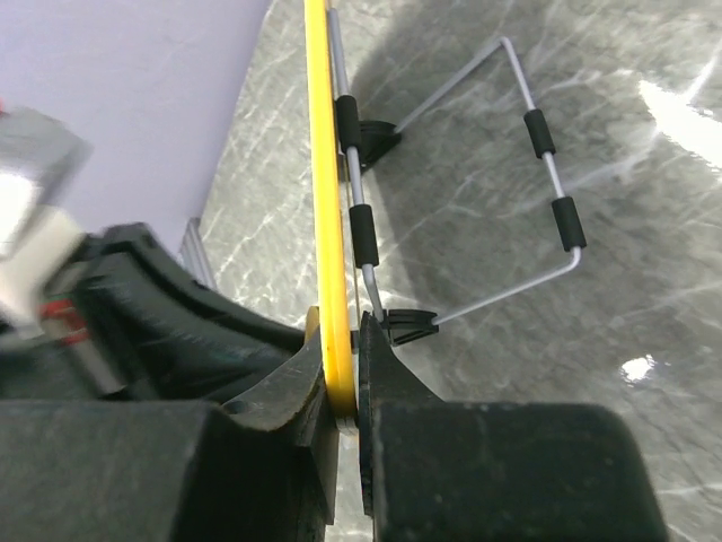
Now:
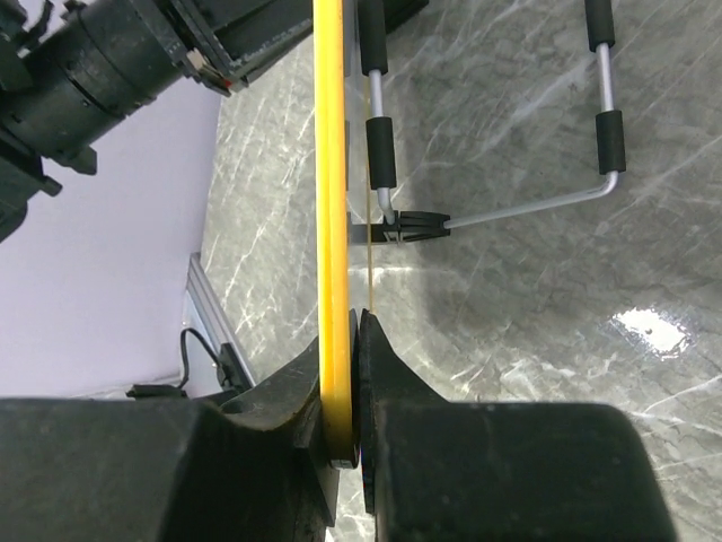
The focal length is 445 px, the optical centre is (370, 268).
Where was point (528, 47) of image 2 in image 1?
[579, 126]
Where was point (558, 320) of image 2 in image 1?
[556, 393]
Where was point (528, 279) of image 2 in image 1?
[534, 347]
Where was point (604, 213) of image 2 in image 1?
[621, 309]
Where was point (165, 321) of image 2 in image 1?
hidden
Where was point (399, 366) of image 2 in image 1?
on the gripper
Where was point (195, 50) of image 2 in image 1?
moved
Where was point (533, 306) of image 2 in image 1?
[533, 373]
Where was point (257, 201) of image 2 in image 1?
[269, 188]
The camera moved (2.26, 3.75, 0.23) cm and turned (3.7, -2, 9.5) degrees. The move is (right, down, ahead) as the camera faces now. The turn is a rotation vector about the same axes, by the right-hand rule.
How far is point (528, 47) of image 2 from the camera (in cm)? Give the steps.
In image 1: (579, 126)
Lens distortion: small
With the camera's turn undone = (579, 126) rotated by (-3.7, 2, -9.5) degrees = (570, 122)
Shift in y = 122 - 47 = 75 px
Pixels from centre = 122 - 268 = -146 px
Depth = (focal length · move down - pixels from centre · move ahead) / shift = (445 · 3.75 - (-146) · 0.23) / 75 = (1668.75 - (-33.58)) / 75 = 1702.33 / 75 = 22.7 cm
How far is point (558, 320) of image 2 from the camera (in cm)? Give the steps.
In image 1: (556, 393)
Lens distortion: small
With the camera's turn undone = (556, 393) rotated by (-3.7, 2, -9.5) degrees = (599, 392)
Shift in y = 392 - 320 = 72 px
Pixels from centre = 392 - 268 = 124 px
Depth = (focal length · move down - pixels from centre · move ahead) / shift = (445 · 3.75 - 124 · 0.23) / 72 = (1668.75 - 28.52) / 72 = 1640.23 / 72 = 22.8 cm
